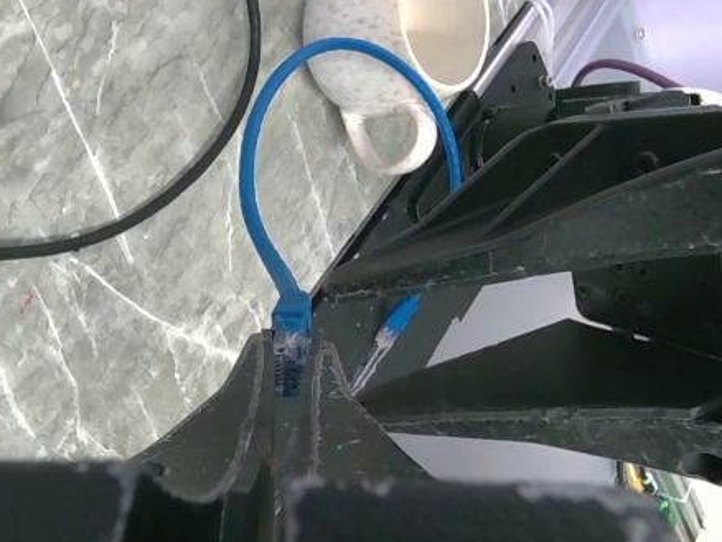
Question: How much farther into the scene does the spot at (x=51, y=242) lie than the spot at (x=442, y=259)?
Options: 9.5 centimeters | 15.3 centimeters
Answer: 15.3 centimeters

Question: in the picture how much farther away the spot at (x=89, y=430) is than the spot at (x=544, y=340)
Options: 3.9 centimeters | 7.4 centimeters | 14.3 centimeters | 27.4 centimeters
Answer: 14.3 centimeters

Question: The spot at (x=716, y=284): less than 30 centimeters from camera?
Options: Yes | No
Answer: Yes

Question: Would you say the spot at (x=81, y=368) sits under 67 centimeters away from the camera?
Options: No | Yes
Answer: Yes

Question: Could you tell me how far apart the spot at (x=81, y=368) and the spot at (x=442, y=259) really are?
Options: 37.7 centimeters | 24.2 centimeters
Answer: 24.2 centimeters

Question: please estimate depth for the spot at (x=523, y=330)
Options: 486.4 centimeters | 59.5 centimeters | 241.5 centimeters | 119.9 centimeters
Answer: 59.5 centimeters

